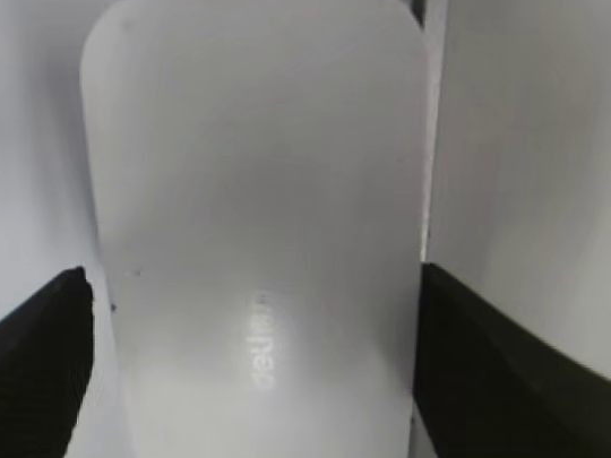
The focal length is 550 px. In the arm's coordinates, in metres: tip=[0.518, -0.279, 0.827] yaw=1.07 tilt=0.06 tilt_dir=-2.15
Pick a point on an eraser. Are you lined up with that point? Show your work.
Eraser: at (255, 218)
Going straight down, the gripper lands at: (246, 302)
Gap right in the image ≈ 0.003 m
Gap up in the image ≈ 0.027 m
Image right, in the arm's axes = (cos(yaw), sin(yaw)) = (cos(1.07), sin(1.07)) = (0.480, 0.877)
Image up, in the arm's axes = (-sin(yaw), cos(yaw)) = (-0.877, 0.480)
Move = gap right * image right + gap up * image up = 0.003 * (0.480, 0.877) + 0.027 * (-0.877, 0.480) = (-0.022, 0.016) m
Target = tip + move = (0.518, -0.279) + (-0.022, 0.016) = (0.496, -0.263) m
Length of the move = sqrt((-0.022)^2 + 0.016^2) = 0.027 m
Lined up (within 0.02 m)? 0.027 >= 0.02, so no
